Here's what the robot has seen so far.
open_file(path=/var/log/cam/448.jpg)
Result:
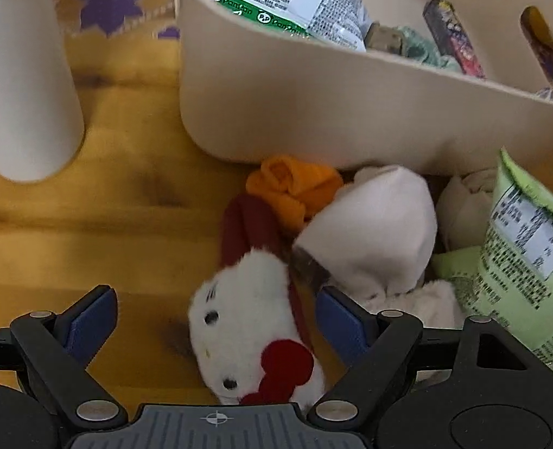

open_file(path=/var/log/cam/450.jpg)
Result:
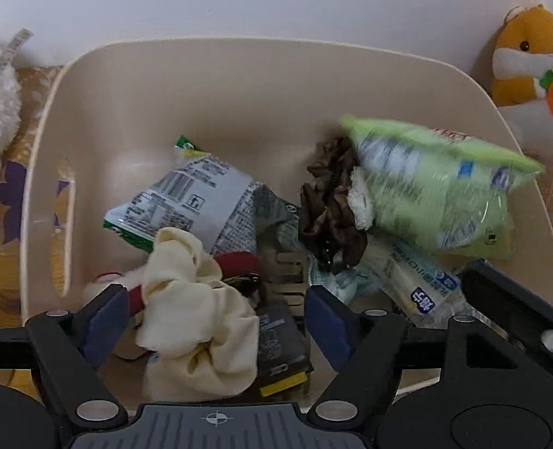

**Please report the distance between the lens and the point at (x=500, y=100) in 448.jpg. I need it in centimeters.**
14.8 centimetres

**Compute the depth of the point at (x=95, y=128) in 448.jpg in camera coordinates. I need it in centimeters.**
22.4 centimetres

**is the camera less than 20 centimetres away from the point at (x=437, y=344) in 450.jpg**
yes

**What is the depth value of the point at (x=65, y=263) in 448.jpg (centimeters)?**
19.4 centimetres

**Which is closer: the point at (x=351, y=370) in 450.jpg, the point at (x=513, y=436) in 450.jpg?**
the point at (x=513, y=436) in 450.jpg

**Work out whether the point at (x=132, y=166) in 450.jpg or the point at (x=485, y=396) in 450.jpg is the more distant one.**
the point at (x=132, y=166) in 450.jpg

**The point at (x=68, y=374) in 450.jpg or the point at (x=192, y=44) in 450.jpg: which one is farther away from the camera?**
the point at (x=192, y=44) in 450.jpg

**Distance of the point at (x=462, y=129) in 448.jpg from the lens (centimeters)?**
17.6 centimetres

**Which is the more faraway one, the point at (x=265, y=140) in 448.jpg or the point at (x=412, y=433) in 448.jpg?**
the point at (x=265, y=140) in 448.jpg

